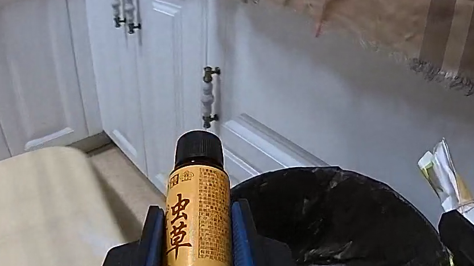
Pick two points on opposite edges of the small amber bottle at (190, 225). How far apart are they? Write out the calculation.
Actual size ≈ 2.1 cm
Edges: (165, 227), (231, 224)
Apparent size = √((231 - 165)² + (227 - 224)²) = 66 px
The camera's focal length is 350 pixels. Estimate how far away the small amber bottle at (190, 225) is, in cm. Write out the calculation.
Distance = focal length · actual size / apparent size = 350 · 2.1 / 66 = 11.1 cm
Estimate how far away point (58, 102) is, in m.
1.103
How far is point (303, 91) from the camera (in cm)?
45.8
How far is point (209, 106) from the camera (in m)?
0.614
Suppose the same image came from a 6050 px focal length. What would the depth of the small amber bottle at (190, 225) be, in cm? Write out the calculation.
Distance = focal length · actual size / apparent size = 6050 · 2.1 / 66 = 192.5 cm
